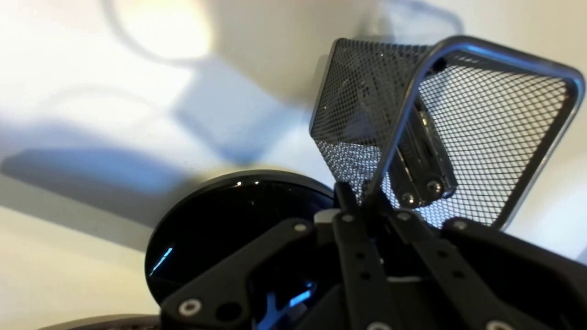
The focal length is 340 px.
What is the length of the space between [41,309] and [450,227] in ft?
1.134

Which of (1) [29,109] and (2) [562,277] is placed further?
(1) [29,109]

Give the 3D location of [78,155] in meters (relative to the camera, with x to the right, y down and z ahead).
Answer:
(-0.155, -0.008, 0.241)

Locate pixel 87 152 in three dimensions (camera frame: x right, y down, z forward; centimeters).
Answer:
(-14.9, -1.0, 24.1)

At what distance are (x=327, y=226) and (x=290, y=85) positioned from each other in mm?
145

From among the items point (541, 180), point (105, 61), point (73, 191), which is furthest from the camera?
point (541, 180)

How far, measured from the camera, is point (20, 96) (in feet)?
0.711

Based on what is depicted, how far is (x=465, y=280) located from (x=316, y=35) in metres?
0.195

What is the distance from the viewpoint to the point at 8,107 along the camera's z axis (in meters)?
0.218

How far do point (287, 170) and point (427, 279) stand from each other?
0.194 meters

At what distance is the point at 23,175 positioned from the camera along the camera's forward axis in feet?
0.789

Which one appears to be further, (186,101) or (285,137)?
(285,137)

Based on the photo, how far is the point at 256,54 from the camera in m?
0.234

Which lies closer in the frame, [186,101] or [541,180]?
[186,101]

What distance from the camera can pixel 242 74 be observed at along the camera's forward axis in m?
0.238

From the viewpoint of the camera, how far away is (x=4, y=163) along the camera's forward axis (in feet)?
0.769

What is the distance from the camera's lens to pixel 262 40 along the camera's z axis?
0.231 metres

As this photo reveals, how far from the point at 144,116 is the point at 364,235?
188mm

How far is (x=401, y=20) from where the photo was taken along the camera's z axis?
0.801 feet

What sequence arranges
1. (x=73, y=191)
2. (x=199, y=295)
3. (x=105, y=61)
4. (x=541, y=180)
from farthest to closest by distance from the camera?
(x=541, y=180) → (x=73, y=191) → (x=105, y=61) → (x=199, y=295)

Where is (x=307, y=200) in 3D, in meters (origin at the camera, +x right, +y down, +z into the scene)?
(0.010, 0.029, 0.279)

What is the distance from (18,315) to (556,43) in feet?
1.672

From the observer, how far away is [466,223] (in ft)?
0.394
